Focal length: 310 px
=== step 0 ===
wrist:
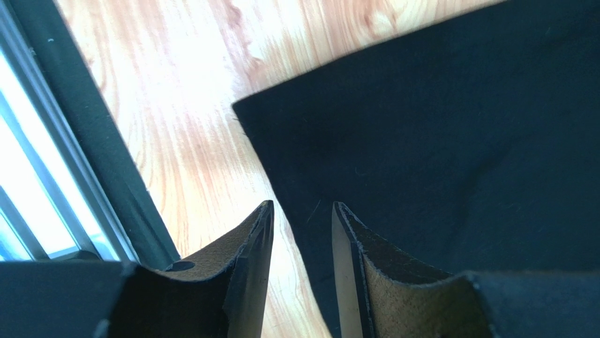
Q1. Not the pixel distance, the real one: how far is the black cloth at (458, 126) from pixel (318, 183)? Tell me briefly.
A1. Around 10.1 cm.

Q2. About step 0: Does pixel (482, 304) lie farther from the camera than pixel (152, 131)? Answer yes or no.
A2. no

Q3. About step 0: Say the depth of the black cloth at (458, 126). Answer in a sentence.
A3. I'd estimate 20.3 cm.

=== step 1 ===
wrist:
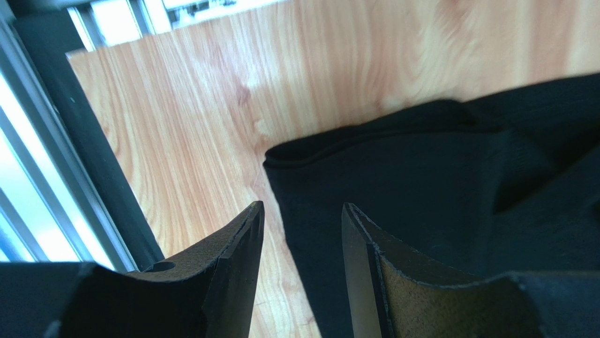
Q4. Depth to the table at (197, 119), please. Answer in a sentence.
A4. It's about 17.5 cm away.

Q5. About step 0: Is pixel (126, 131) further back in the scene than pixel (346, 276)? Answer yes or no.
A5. yes

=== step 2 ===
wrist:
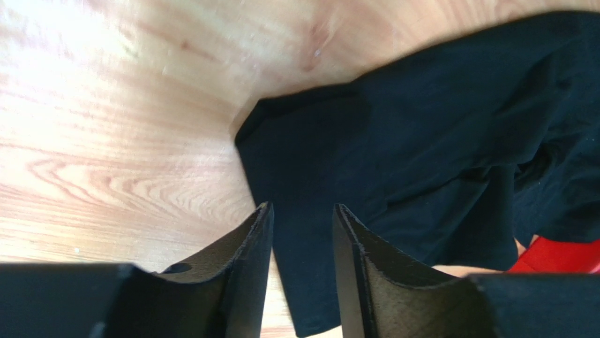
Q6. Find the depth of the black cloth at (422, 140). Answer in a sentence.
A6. The depth is 24.4 cm.

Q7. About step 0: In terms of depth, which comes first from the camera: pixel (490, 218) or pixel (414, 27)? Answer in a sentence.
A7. The nearer one is pixel (414, 27).

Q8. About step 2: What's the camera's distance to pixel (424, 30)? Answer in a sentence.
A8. I'd say 19.5 cm.

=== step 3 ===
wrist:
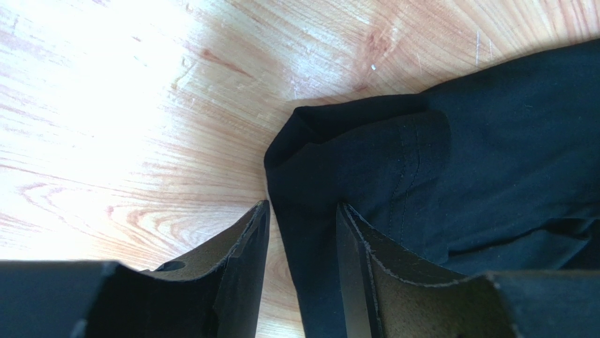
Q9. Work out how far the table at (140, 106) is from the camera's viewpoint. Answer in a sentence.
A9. It's about 11.8 cm away.

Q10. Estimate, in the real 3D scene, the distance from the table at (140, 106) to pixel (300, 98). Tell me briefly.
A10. Looks like 6.4 cm.

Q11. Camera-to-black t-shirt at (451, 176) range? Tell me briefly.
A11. Somewhere near 17.2 cm.

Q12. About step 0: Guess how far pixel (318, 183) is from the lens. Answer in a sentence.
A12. That's 20.4 cm.

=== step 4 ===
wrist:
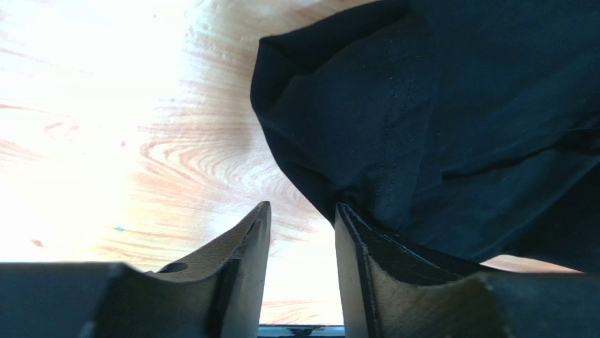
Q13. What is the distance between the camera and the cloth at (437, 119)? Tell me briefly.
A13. Somewhere near 17.3 cm.

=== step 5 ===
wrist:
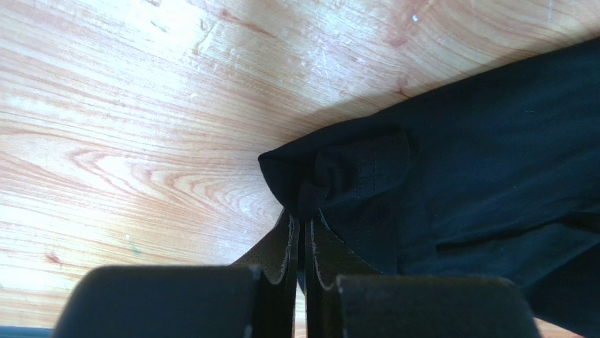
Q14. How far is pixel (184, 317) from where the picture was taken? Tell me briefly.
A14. Roughly 3.0 cm.

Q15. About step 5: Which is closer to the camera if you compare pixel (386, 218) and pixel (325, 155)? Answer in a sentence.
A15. I'd say pixel (325, 155).

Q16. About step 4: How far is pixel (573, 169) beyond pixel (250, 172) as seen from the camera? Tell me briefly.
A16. About 3.0 cm.

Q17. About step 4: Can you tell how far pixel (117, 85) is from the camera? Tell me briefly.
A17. Estimated at 13.2 cm.

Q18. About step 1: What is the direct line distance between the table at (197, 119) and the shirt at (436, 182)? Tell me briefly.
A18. Around 14.7 cm, point to point.

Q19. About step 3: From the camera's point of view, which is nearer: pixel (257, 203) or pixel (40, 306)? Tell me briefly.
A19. Pixel (40, 306), by the look of it.

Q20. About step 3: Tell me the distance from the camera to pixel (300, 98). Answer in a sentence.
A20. It's roughly 13.3 cm from the lens.

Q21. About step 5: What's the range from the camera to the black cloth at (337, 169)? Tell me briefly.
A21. Somewhere near 13.7 cm.

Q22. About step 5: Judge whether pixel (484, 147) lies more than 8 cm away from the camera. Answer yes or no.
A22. yes

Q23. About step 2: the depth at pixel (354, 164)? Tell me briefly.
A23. Depth: 22.2 cm.

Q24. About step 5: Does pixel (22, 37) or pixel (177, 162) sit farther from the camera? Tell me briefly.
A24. Farther: pixel (177, 162)

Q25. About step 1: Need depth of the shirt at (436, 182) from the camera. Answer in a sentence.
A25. The shirt at (436, 182) sits about 18.5 cm away.

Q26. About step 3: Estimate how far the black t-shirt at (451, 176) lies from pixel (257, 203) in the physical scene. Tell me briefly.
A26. Straight line: 11.0 cm.

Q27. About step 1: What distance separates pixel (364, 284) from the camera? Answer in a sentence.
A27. I'd say 9.1 cm.

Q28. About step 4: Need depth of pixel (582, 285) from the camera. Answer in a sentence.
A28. It's 3.2 cm away.

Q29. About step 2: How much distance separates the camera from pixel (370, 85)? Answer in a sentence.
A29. I'd estimate 19.6 cm.

